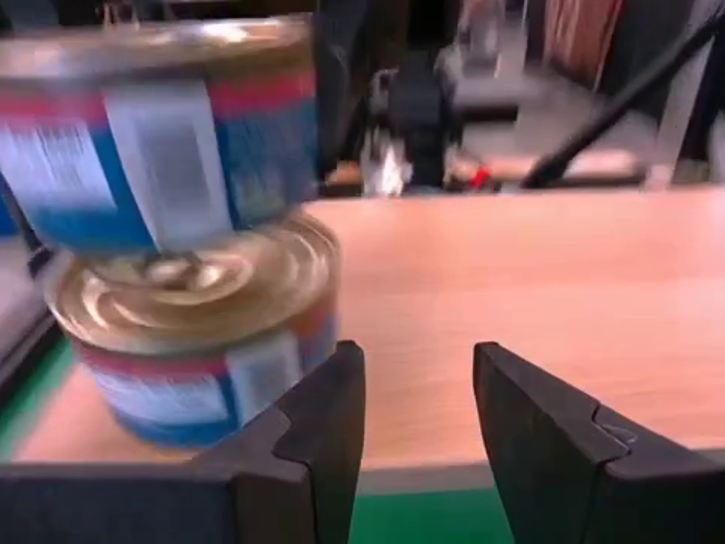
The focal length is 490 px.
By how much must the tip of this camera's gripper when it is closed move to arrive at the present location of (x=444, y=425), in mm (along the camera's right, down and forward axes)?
(13, 28, 44)

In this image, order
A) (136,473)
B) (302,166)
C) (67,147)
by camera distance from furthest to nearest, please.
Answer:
(302,166)
(67,147)
(136,473)

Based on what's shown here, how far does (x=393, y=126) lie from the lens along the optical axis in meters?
0.61

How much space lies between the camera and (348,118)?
6.38 inches

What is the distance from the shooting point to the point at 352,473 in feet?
0.28

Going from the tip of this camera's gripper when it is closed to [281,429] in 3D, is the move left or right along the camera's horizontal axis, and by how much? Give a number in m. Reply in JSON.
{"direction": "left", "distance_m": 0.024}

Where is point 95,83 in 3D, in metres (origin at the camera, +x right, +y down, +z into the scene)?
(-0.048, -0.034, 0.089)

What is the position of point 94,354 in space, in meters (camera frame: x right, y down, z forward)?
(-0.067, 0.021, 0.124)

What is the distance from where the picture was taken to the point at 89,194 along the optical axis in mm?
98

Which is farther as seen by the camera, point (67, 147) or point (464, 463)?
point (464, 463)

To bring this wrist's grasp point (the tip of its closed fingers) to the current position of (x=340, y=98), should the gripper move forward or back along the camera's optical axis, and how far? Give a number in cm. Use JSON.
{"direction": "forward", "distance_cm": 4.8}

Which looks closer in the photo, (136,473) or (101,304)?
(136,473)

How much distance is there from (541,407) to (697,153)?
704 mm

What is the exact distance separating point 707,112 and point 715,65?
0.06 metres

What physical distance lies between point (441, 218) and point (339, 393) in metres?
0.21

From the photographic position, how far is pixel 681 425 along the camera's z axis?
149 millimetres

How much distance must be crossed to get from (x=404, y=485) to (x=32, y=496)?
12.0cm

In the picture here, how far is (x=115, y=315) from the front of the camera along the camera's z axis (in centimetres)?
12.8

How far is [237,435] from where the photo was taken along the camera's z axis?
2.58 inches

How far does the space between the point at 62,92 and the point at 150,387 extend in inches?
2.85

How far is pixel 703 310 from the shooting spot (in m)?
0.20

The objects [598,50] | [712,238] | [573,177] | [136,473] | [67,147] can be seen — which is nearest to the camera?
[136,473]

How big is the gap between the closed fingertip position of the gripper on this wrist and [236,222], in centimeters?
5.2

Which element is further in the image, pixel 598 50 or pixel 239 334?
pixel 598 50

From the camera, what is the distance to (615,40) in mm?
3618

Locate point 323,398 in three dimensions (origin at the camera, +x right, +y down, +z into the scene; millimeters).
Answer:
(-6, 20, 76)

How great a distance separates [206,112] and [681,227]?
0.27 metres
